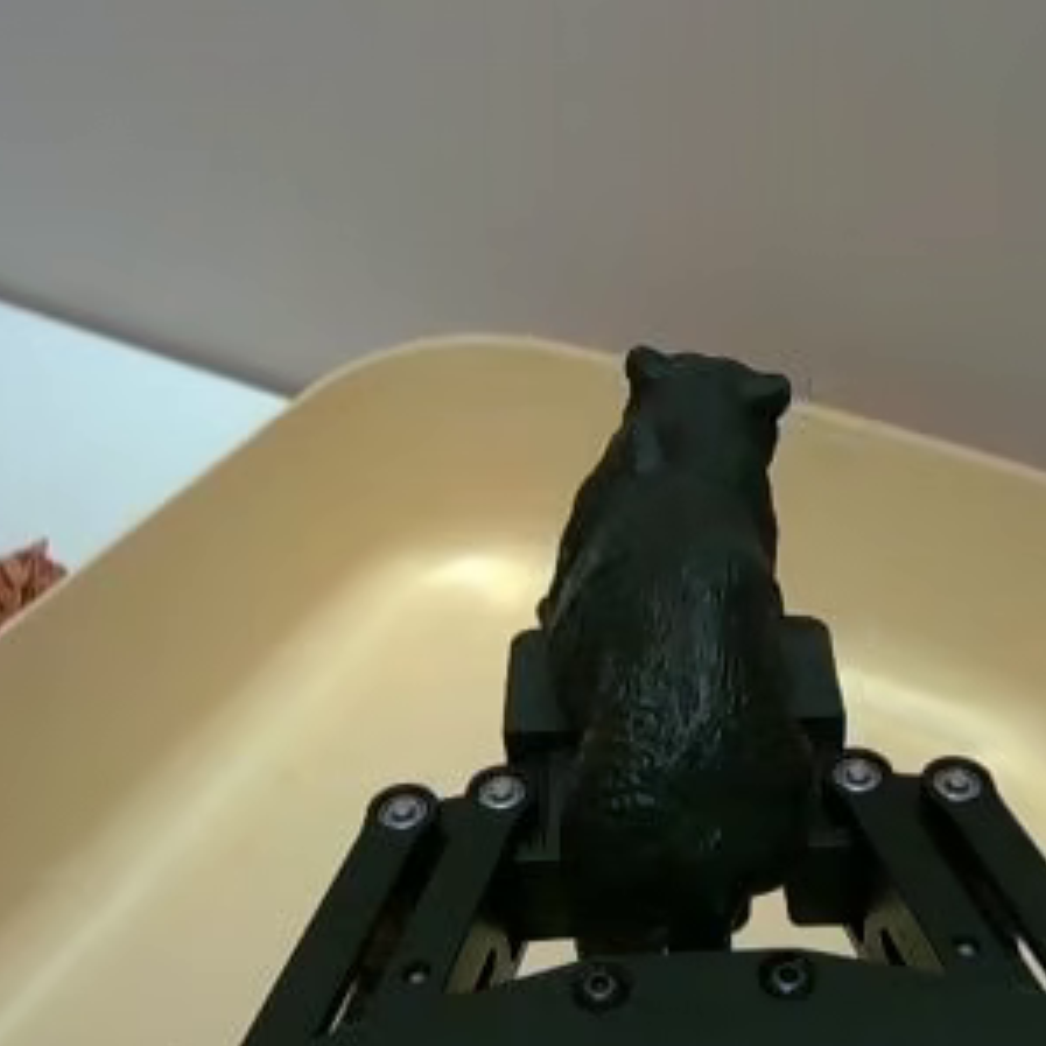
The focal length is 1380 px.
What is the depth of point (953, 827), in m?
0.144
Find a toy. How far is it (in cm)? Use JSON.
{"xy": [676, 568], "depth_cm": 15.5}
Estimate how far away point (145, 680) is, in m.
0.352
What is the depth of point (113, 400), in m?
0.523
